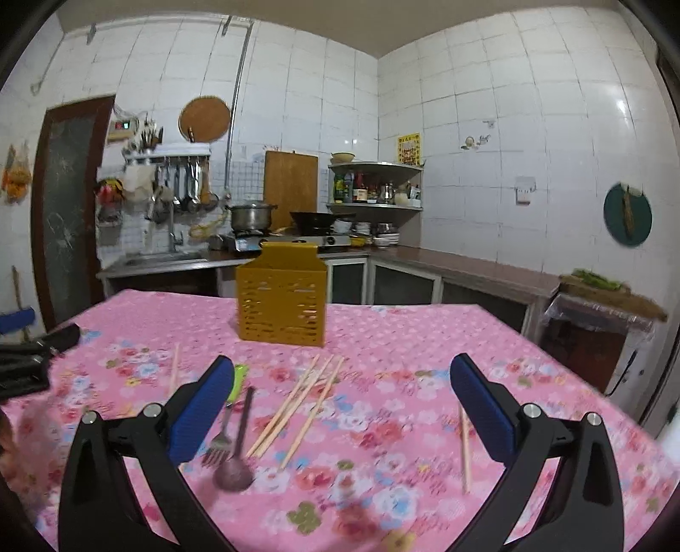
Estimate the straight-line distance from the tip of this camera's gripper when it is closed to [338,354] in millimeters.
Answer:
294

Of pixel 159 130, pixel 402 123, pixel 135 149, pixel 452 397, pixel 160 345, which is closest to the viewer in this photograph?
pixel 452 397

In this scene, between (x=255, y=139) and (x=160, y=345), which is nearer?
(x=160, y=345)

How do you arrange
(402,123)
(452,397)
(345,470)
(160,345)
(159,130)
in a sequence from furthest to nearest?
(402,123), (159,130), (160,345), (452,397), (345,470)

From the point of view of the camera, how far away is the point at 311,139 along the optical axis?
1.851 metres

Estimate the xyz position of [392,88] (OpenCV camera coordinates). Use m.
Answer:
(0.487, -1.786, 1.944)

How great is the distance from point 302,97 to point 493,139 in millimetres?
1468

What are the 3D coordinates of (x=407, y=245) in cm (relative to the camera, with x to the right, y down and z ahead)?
(55.6, -28.0, 210.7)

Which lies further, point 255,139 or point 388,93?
point 388,93

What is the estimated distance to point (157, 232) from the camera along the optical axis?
4.448 feet

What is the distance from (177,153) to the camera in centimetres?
125.5

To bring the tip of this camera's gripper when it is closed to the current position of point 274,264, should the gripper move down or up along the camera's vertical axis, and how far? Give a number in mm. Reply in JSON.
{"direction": "up", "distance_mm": 64}

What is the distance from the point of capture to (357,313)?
0.591m

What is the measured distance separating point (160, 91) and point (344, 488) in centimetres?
211.7

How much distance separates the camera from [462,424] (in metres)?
0.244

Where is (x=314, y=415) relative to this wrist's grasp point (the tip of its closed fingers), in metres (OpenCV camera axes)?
(-0.030, 0.119, 0.139)

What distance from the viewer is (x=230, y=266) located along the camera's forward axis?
120.4cm

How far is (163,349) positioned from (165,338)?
4.5 cm

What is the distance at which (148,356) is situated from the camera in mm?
327

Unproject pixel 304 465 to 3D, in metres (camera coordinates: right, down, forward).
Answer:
(-0.033, 0.174, 0.197)

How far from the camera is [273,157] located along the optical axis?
1.702 metres

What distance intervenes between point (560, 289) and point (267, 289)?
1.186 m

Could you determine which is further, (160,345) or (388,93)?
(388,93)

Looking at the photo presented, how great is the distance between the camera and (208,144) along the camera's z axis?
141.1 cm

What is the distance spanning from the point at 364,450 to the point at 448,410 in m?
0.121

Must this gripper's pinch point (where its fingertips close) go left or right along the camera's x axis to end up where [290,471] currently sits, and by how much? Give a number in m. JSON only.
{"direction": "left", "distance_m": 0.046}

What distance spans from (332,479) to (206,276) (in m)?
1.240
